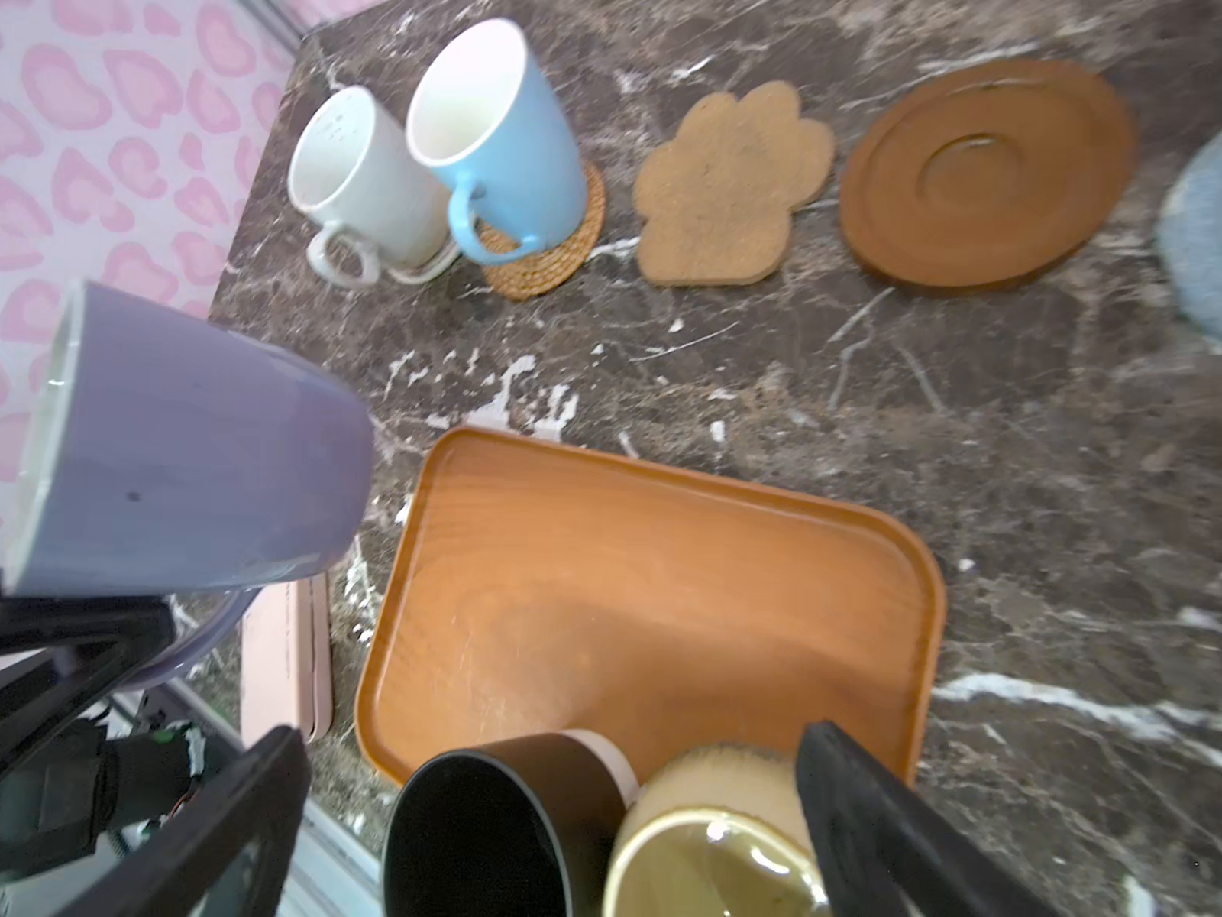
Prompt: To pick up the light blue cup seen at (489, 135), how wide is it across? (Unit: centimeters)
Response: 8.2 cm.

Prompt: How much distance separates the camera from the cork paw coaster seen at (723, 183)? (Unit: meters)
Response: 0.311 m.

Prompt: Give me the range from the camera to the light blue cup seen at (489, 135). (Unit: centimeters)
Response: 27.1 cm.

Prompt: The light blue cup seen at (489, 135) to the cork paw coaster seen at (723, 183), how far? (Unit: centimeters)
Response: 14.3 cm.

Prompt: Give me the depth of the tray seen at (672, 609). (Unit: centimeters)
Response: 27.5 cm.

